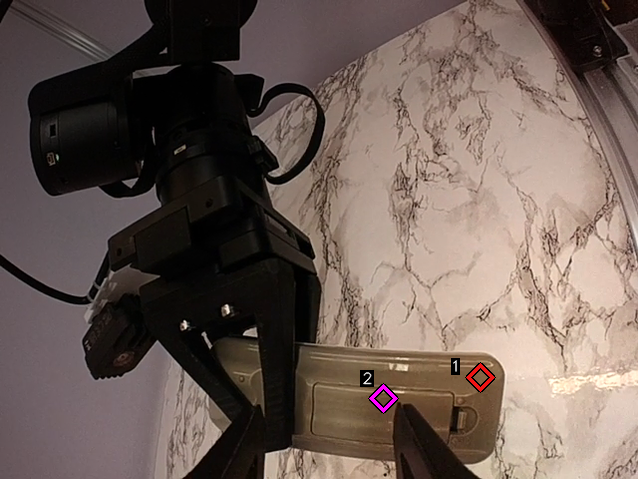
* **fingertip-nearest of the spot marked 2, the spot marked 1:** spot marked 2
